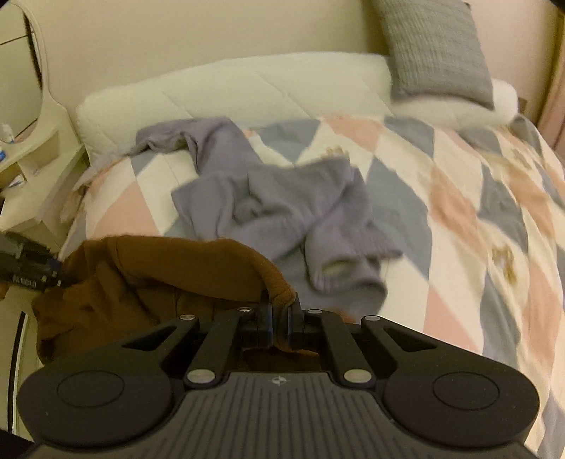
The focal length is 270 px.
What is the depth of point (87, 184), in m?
0.391
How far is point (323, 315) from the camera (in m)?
0.098
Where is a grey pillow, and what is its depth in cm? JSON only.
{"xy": [436, 54], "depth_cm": 43.2}
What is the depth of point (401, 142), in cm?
42.6
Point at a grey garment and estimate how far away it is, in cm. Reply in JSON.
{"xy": [273, 209], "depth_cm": 31.3}
